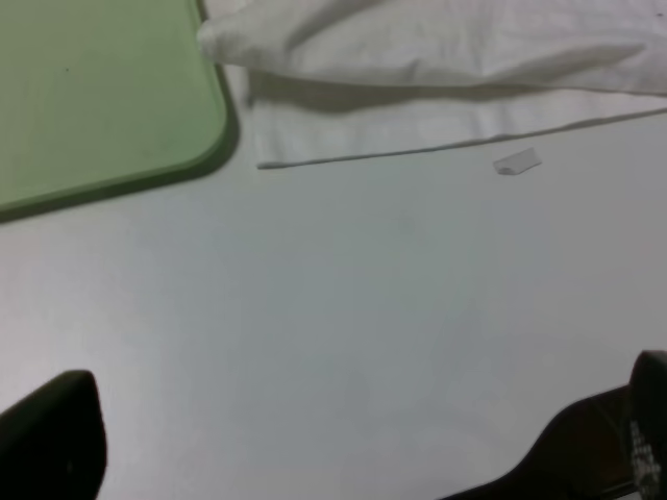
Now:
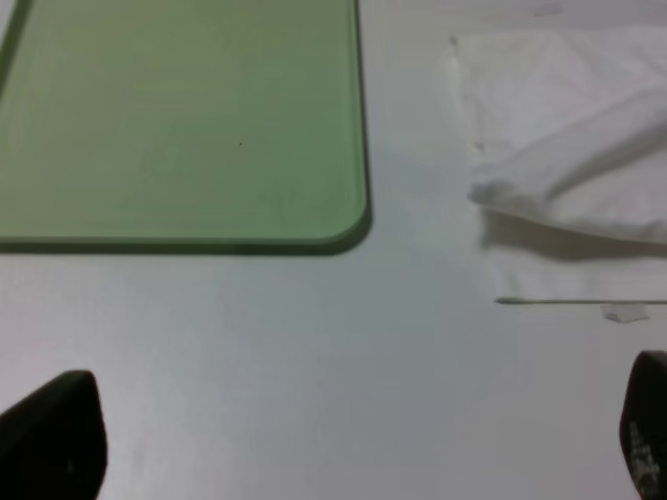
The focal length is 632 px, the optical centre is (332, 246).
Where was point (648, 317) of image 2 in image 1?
[543, 157]
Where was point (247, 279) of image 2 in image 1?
[119, 222]
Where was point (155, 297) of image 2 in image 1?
[20, 267]
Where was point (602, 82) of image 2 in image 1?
out of view
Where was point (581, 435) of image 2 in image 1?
[495, 294]
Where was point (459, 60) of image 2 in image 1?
out of view
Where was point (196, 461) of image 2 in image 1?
[115, 428]
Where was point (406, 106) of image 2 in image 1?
out of view
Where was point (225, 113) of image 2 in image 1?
[42, 31]
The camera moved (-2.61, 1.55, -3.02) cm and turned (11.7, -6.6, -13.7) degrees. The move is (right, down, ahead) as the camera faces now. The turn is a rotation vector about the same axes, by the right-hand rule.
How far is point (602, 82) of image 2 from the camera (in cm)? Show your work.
Same point in image 1: out of view, so can't triangulate
Depth ≈ 48.2 cm
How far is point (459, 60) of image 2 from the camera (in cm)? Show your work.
Same point in image 1: out of view, so can't triangulate
Depth ≈ 49.2 cm
